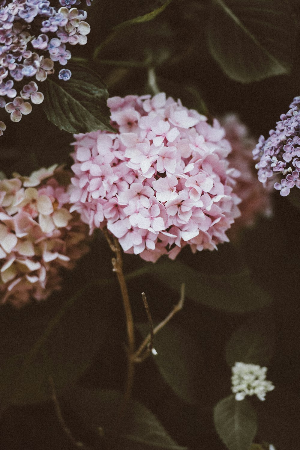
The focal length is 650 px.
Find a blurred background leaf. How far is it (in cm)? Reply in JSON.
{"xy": [212, 287], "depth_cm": 65.2}
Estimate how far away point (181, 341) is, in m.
0.603
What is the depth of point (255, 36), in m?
0.607
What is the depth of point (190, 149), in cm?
50.8
